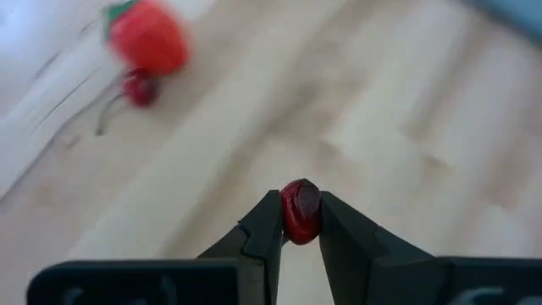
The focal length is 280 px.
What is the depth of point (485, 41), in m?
0.235
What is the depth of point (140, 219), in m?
0.171
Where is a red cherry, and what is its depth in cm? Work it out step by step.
Pixel: (300, 194)
Edge pixels: (299, 180), (304, 243)
Apparent size = √((304 - 299)² + (243 - 180)²) = 63 px
True size ≈ 2.3 cm
Distance from the camera = focal length × true size / apparent size = 280 × 2.3 / 63 = 10.2 cm
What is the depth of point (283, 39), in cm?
20.7
